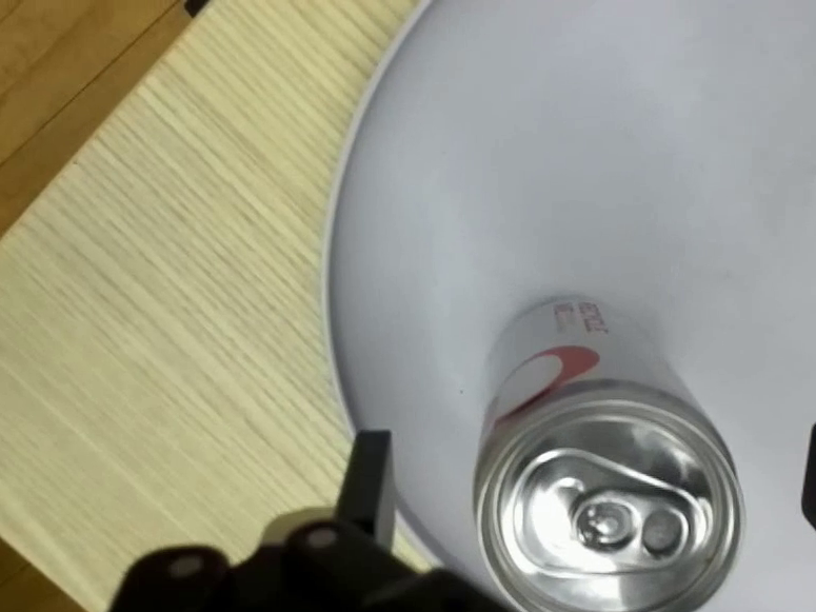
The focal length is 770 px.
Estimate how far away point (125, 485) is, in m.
0.276
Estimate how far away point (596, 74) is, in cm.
23.4
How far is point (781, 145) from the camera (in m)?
0.237
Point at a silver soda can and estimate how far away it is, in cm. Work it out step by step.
Position in the image: (604, 488)
Edges: (474, 473), (726, 449)
Size in the image = sqrt((726 - 474)**2 + (473 - 449)**2) = 253 px
Real size ~ 5.0 cm
Depth = focal length * real size / size in the image = 770 * 5.0 / 253 = 15.2 cm
